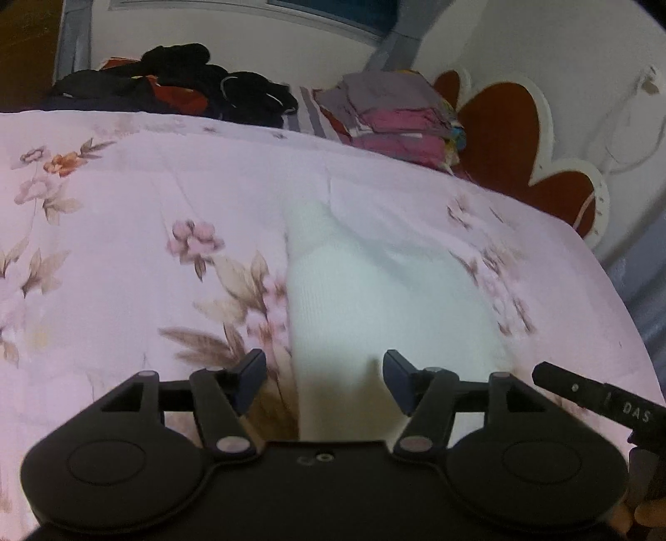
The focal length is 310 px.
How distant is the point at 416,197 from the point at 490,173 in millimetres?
1068

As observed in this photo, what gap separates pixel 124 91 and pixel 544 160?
5.161 feet

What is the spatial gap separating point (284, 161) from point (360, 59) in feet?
5.357

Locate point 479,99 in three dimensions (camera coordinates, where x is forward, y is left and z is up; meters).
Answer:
(1.246, -0.788, 0.942)

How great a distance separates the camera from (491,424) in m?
0.062

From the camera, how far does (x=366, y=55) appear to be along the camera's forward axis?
1465 millimetres

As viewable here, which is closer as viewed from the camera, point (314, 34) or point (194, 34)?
point (194, 34)

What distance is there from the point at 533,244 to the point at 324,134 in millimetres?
898

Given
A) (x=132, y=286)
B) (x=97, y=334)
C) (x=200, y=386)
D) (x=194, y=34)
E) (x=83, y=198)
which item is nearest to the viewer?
(x=200, y=386)

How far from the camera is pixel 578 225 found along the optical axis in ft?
2.714

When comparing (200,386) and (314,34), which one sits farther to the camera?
(314,34)

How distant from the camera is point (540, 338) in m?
0.348

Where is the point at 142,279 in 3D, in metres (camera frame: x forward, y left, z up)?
(0.206, 0.140, 0.002)

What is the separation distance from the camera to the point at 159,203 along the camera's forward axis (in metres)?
0.257

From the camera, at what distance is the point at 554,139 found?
920mm

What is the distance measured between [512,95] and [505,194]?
0.505m

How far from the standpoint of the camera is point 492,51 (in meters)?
1.190

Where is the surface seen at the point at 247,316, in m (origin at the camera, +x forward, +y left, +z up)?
(0.223, 0.058, -0.025)

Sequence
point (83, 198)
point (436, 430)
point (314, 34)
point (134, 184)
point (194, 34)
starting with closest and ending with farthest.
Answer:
1. point (436, 430)
2. point (83, 198)
3. point (134, 184)
4. point (194, 34)
5. point (314, 34)

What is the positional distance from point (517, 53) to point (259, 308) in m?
1.786

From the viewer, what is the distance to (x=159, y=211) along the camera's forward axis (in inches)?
9.90

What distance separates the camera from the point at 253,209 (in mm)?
297

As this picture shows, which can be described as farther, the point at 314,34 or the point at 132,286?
the point at 314,34
